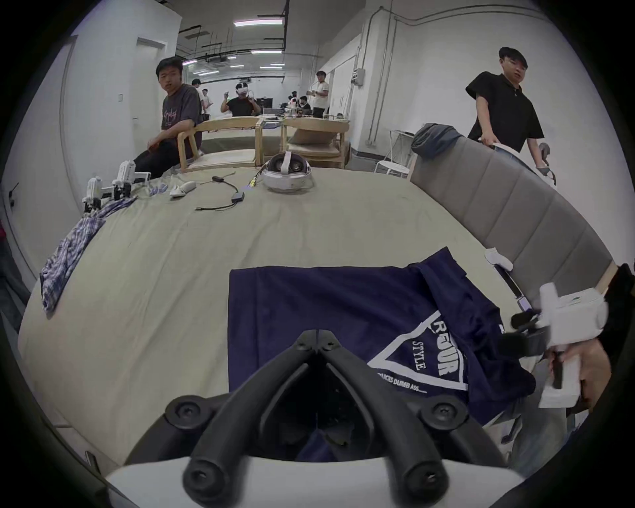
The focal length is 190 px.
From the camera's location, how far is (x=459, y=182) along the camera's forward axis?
0.671 metres

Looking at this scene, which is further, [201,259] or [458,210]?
[458,210]

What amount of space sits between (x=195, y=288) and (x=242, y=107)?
10.859 ft

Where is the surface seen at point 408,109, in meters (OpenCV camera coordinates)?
(1.622, -2.587, 2.448)

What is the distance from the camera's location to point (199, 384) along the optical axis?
19.5 centimetres

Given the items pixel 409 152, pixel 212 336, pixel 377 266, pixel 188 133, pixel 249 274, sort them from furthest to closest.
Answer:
pixel 409 152, pixel 188 133, pixel 377 266, pixel 249 274, pixel 212 336

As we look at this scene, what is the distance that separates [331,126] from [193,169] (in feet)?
3.359

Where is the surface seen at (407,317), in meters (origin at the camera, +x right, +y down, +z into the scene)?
(0.164, 0.114, 0.308)

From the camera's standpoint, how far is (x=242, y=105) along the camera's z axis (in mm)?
2278

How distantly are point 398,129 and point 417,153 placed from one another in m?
2.937

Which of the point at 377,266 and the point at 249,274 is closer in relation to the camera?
the point at 249,274

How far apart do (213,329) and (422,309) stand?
1.263 ft

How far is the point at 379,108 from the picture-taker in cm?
270.5

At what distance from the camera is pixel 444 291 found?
34.3 centimetres

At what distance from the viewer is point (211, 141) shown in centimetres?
147.0

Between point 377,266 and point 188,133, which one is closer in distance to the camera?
point 377,266

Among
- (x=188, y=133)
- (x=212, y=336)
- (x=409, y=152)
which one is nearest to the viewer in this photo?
(x=212, y=336)

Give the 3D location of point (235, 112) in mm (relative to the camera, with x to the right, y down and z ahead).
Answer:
(-1353, -2336, 2320)

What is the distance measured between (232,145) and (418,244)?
187.5 centimetres

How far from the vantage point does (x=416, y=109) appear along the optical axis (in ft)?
7.394

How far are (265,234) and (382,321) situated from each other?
0.334 metres

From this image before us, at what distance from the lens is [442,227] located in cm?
62.7

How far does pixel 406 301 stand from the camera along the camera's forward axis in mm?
331
